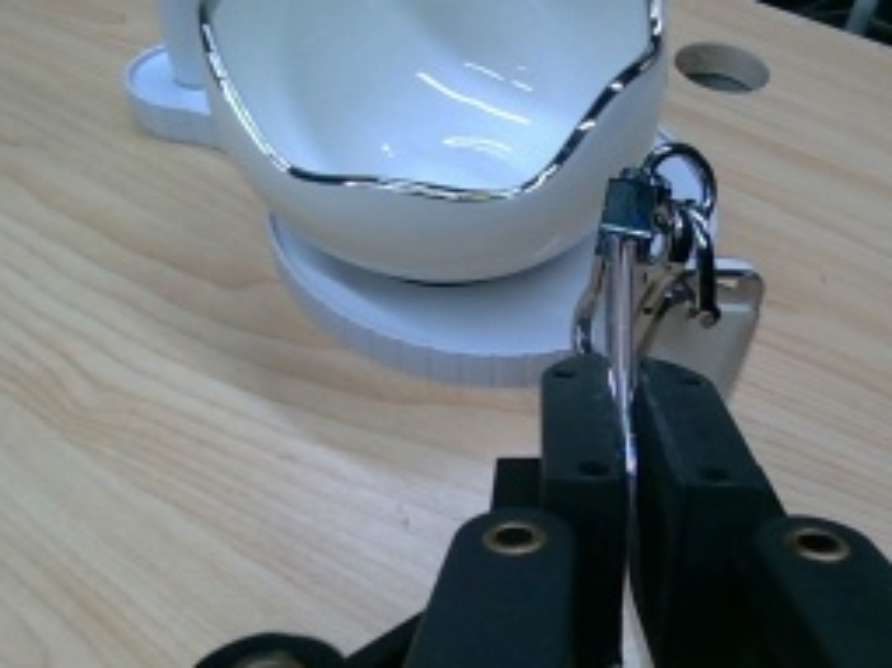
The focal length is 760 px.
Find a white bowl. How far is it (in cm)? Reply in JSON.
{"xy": [432, 106], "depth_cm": 27.7}
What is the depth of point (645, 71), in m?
0.204
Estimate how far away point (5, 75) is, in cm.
33.3
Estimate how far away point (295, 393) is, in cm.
23.9
